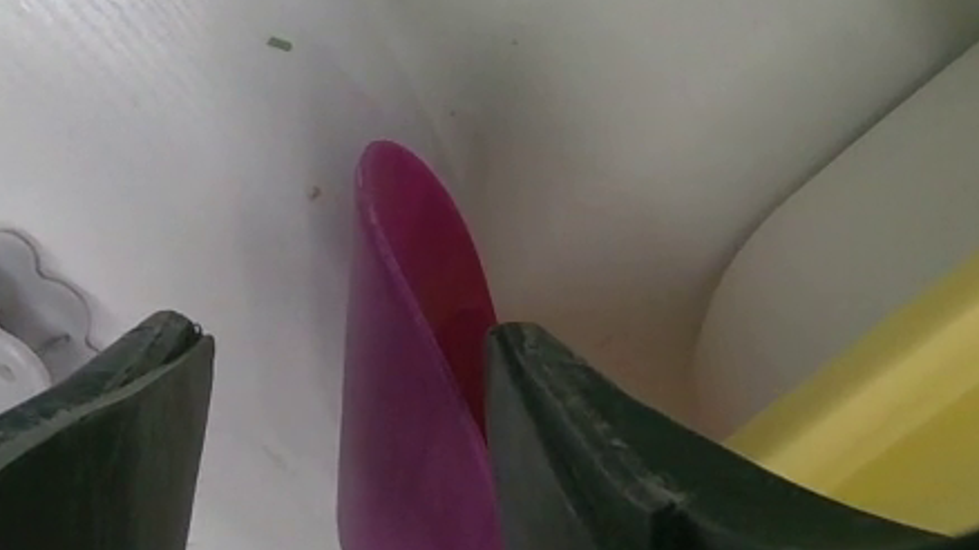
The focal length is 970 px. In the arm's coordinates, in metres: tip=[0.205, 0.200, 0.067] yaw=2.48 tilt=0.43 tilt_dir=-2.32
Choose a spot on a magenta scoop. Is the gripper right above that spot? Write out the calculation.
Magenta scoop: at (423, 548)
Spot straight below the gripper: (341, 289)
Error right in the image ~ 0.014 m
Error up in the image ~ -0.044 m
Image right, in the arm's axes = (cos(yaw), sin(yaw)) = (cos(2.48), sin(2.48)) = (-0.789, 0.614)
Image up, in the arm's axes = (-sin(yaw), cos(yaw)) = (-0.614, -0.789)
Move = error right * image right + error up * image up = 0.014 * (-0.789, 0.614) + (-0.044) * (-0.614, -0.789) = (0.016, 0.043) m
Goal = tip + move = (0.205, 0.200) + (0.016, 0.043) = (0.221, 0.243) m
Length of the move = sqrt(0.016**2 + 0.043**2) = 0.046 m
Lined up (within 0.02 m)? 0.046 >= 0.02, so no
